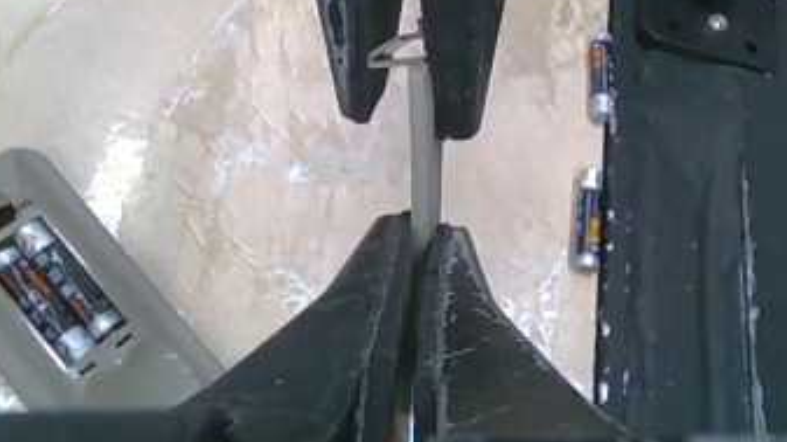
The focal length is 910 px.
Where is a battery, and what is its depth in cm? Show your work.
Position in the image: (33, 237)
Edges: (24, 223), (113, 331)
Apparent span = sqrt((113 - 24)^2 + (331 - 223)^2) = 140 px
True span ≈ 4.4 cm
Depth = focal length * true span / apparent span = 910 * 4.4 / 140 = 28.6 cm
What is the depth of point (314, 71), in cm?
36.5
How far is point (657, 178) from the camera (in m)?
0.39
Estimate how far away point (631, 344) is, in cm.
34.3
